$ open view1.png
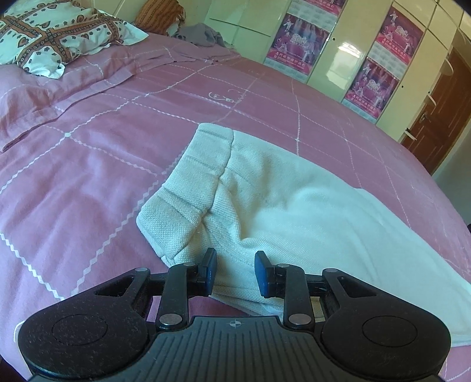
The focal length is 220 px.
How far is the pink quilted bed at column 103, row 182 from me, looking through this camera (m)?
The camera is 0.187 metres from the pink quilted bed at column 103, row 182.
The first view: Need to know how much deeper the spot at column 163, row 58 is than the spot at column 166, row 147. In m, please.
The gap is 0.270 metres.
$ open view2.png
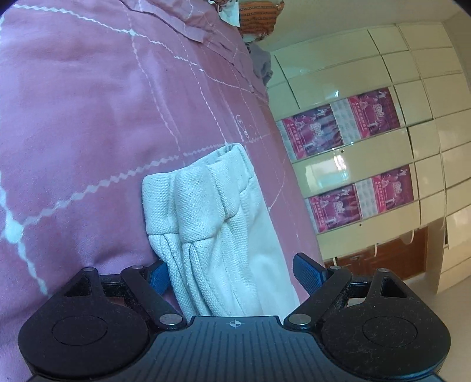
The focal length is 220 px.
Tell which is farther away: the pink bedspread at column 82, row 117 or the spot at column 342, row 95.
My answer is the spot at column 342, row 95.
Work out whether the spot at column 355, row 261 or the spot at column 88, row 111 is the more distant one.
It's the spot at column 355, row 261.
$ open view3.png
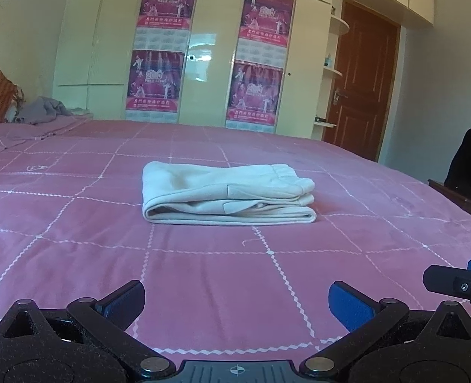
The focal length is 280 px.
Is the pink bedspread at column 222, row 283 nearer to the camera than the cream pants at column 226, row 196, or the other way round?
Should be the pink bedspread.
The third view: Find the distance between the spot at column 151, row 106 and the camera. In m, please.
That's 2.029 metres.
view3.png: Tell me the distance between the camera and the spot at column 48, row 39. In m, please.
1.428 metres, roughly.
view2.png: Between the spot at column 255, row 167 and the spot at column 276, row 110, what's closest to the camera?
The spot at column 255, row 167 is in front.
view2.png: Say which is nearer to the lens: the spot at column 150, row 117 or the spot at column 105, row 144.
That would be the spot at column 105, row 144.
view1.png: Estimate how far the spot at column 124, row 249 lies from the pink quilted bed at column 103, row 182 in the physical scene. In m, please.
It's about 0.081 metres.
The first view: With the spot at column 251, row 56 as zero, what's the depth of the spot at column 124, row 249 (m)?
About -1.434 metres.
